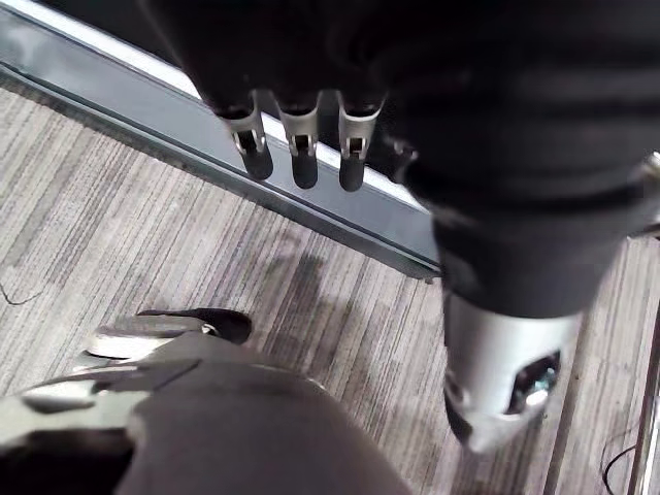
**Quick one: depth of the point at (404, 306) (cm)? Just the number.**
61.6

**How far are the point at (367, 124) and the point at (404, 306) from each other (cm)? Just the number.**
51.0

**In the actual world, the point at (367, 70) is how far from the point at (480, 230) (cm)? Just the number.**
4.2

